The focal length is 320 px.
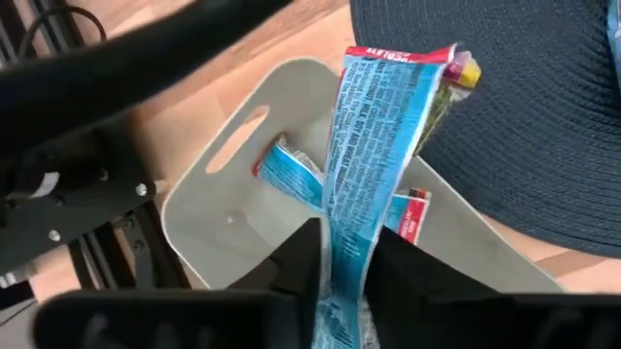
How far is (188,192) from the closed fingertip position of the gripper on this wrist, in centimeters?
11.8

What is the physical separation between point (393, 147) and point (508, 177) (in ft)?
0.591

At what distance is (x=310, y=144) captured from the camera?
0.240 meters

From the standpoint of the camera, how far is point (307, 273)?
6.7 cm

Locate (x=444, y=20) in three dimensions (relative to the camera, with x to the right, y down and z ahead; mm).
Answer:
(91, -108, 214)

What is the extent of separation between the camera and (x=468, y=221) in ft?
0.727

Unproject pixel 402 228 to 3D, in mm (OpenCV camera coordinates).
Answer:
(58, 33, 205)

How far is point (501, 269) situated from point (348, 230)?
189 millimetres

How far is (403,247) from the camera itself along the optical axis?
79mm

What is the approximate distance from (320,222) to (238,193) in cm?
14.2

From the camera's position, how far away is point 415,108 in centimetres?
7.1

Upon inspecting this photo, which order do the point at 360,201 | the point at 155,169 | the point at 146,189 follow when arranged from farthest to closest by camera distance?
the point at 155,169, the point at 146,189, the point at 360,201

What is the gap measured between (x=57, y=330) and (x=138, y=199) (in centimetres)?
24.8

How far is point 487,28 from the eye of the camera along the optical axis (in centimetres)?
20.9

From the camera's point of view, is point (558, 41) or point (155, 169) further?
point (155, 169)

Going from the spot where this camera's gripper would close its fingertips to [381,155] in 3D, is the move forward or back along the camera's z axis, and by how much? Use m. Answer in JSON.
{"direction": "back", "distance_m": 0.031}

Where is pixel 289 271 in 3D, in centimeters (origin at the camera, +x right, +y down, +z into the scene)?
(-0.5, 2.0, 6.7)

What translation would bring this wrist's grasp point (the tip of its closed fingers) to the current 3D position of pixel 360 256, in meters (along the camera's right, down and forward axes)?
(0.002, 0.002, -0.027)

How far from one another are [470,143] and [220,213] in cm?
18.0

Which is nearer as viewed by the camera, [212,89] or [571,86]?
[571,86]

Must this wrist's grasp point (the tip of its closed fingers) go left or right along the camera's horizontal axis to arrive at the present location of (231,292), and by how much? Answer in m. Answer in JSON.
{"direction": "left", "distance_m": 0.020}

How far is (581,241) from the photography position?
20.7 cm

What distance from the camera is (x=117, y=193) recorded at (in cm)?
26.1

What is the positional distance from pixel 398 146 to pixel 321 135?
165 mm

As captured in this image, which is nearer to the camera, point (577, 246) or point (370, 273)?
point (370, 273)

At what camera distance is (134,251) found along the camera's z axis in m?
0.261

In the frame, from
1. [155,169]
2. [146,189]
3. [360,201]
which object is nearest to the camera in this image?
[360,201]
